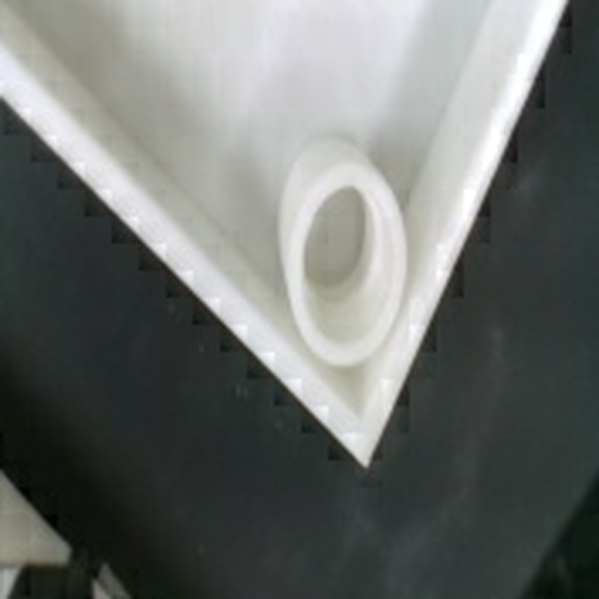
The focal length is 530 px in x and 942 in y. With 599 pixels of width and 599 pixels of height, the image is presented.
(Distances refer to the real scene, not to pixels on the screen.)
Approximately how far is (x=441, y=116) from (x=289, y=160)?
47mm

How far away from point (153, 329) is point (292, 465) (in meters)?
0.054

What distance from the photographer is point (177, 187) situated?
16.0 centimetres

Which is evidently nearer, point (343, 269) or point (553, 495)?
point (343, 269)

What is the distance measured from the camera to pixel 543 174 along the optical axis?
180 mm

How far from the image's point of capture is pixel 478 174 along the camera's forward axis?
14.5 cm

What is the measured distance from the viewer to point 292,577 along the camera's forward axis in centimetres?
19.4

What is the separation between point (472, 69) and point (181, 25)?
8.5 cm

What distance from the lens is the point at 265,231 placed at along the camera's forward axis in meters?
0.166

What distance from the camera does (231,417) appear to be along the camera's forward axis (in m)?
0.180

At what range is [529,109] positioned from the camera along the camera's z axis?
17.5 cm

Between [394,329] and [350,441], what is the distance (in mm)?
22

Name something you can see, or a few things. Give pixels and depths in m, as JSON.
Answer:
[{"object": "round socket", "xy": [346, 252], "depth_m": 0.170}]

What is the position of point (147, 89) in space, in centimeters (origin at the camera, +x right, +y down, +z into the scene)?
(-4.4, -3.4, 15.5)

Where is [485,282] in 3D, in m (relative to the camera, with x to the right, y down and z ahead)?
(0.063, -0.003, 0.184)

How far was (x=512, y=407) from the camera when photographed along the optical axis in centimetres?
19.4

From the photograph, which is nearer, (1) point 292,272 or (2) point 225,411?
(1) point 292,272
